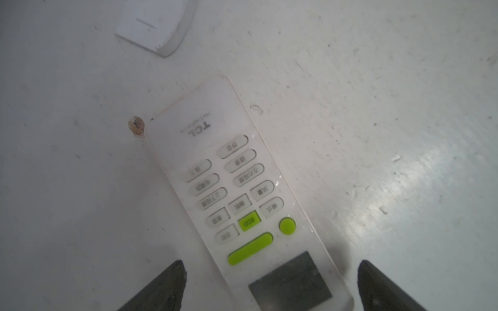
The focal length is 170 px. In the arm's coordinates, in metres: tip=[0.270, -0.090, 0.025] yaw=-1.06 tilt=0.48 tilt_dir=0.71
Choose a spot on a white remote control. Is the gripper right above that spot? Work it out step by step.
White remote control: at (270, 255)
Going straight down, the gripper lands at: (266, 264)
Offset right in the picture ≈ 0.003 m
Offset up in the picture ≈ 0.005 m
Picture right, in the arm's axes = (cos(yaw), sin(yaw)) = (cos(-1.06), sin(-1.06)) = (0.489, -0.872)
Picture up, in the arm's axes = (-sin(yaw), cos(yaw)) = (0.872, 0.489)
Move = offset right · picture right + offset up · picture up = 0.003 · (0.489, -0.872) + 0.005 · (0.872, 0.489) = (0.006, 0.000) m
Goal = tip + move = (0.270, -0.090) + (0.006, 0.000) = (0.276, -0.090) m
Length of the move = √(0.006² + 0.000²) = 0.006 m
Lined up (within 0.02 m)? 0.006 < 0.02, so yes
